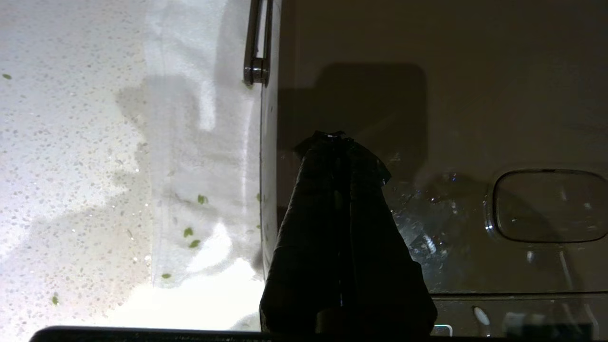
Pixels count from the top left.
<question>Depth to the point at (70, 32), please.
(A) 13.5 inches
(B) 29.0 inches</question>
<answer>A</answer>
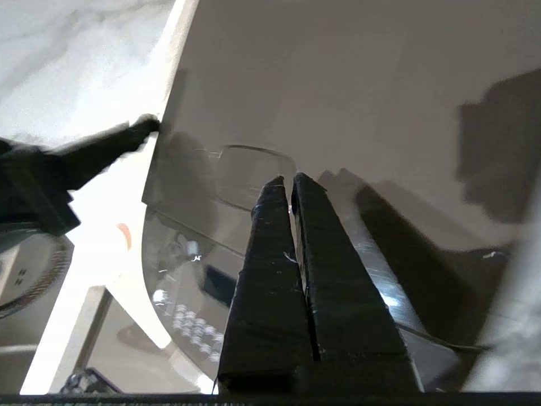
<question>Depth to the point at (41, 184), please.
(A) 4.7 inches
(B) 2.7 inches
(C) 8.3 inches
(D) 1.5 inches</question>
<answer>C</answer>
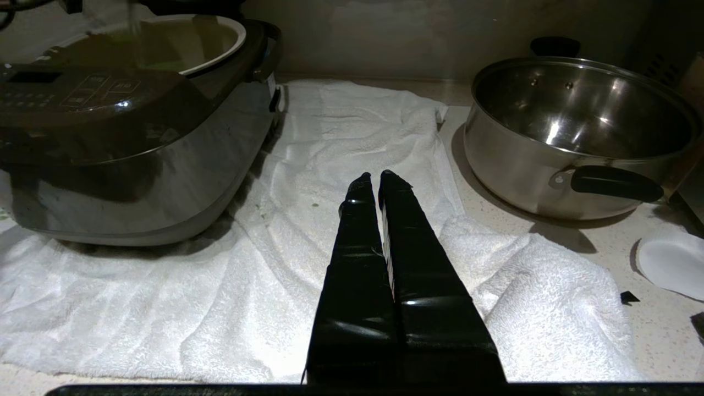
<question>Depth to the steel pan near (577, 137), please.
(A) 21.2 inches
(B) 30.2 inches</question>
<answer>A</answer>
